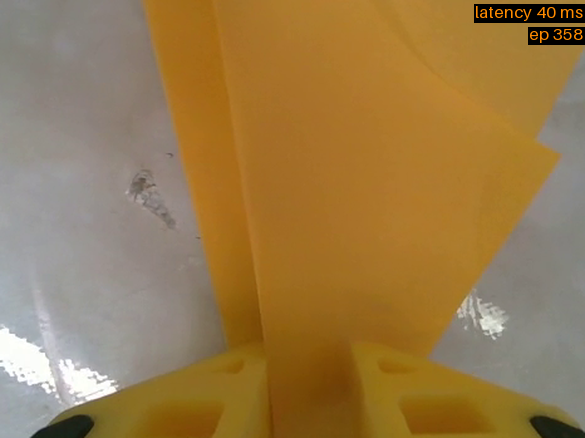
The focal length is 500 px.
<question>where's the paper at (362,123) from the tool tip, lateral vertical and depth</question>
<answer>About 9 mm to the right, 40 mm up and 22 mm forward.</answer>
